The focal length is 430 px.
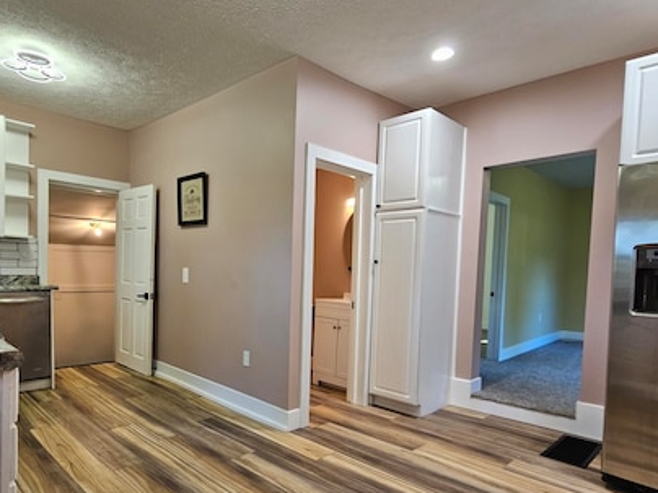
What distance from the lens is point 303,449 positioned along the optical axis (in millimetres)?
2580

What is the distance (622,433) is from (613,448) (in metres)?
0.10

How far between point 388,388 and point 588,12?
106 inches

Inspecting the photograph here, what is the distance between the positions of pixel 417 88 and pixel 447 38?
77 cm

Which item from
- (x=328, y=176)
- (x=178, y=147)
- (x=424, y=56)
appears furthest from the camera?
(x=328, y=176)

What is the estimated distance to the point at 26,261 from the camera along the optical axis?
380 cm

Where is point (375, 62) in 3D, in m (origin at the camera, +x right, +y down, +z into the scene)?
(0.29, -1.25, 3.18)

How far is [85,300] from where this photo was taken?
15.1 feet

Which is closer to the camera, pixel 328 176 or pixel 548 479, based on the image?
pixel 548 479

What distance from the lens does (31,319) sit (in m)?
3.42

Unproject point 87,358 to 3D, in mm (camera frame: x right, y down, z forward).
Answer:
(-2737, 1272, 4453)

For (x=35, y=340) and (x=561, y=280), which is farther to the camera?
(x=561, y=280)

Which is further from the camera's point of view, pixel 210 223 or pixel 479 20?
pixel 210 223

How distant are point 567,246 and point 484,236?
4.71 metres

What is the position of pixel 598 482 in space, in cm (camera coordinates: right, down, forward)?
(148, 133, 243)

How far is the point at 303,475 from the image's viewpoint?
224 cm

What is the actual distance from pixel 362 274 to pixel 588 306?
1.61 m

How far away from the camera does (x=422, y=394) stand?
131 inches

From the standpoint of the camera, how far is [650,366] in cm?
232

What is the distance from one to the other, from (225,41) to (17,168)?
2.45 metres

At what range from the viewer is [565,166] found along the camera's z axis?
6143 millimetres

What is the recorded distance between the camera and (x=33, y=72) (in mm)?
3098

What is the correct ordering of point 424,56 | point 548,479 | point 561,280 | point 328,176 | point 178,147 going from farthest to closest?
1. point 561,280
2. point 328,176
3. point 178,147
4. point 424,56
5. point 548,479
